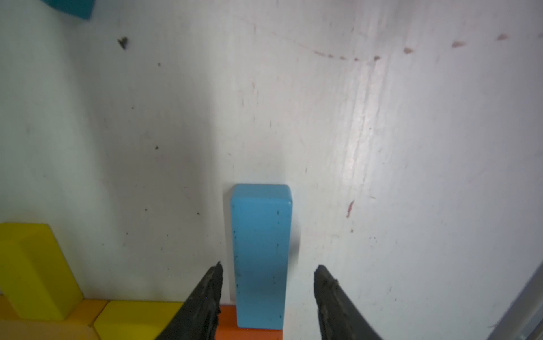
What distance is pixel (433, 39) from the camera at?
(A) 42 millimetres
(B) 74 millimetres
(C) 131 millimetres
(B) 74 millimetres
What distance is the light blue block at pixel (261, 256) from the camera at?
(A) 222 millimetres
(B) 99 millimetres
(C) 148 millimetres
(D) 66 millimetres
(B) 99 millimetres
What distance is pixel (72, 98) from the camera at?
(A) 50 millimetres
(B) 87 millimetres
(B) 87 millimetres
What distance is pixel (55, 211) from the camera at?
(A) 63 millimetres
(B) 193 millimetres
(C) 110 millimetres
(C) 110 millimetres
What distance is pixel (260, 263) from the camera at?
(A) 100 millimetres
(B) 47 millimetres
(A) 100 millimetres
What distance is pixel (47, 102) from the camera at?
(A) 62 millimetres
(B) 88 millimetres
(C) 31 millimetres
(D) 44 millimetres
(B) 88 millimetres
